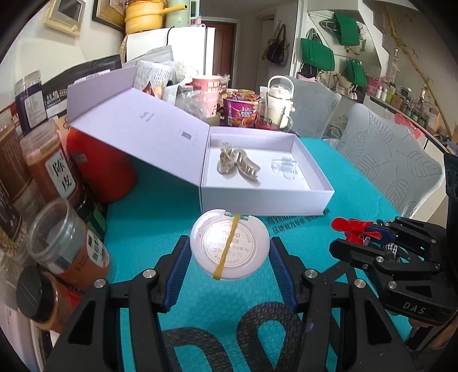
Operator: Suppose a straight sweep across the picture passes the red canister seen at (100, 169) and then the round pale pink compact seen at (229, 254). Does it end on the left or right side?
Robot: Right
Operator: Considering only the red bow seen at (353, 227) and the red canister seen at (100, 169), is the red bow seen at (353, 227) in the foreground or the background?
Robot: The foreground
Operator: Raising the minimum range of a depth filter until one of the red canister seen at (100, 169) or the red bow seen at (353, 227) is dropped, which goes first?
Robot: The red bow
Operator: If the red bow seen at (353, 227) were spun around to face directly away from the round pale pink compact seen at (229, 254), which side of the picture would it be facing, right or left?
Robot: Right
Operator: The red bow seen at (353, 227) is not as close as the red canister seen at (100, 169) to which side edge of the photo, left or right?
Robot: Left
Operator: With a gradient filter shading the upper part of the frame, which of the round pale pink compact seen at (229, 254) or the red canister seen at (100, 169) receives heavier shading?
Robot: The red canister
